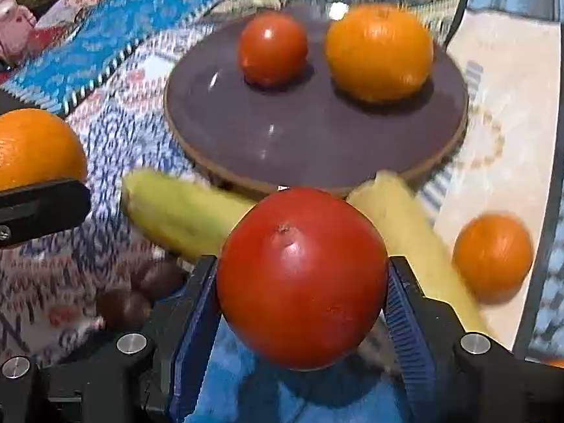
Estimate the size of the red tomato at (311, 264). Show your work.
Physical size ≈ 4.6 cm
Edge pixels: (254, 350), (352, 206)
Apparent size = √((352 − 254)² + (350 − 206)²) = 174 px
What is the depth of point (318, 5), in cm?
31.0
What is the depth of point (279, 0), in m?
0.339
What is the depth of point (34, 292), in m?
0.170
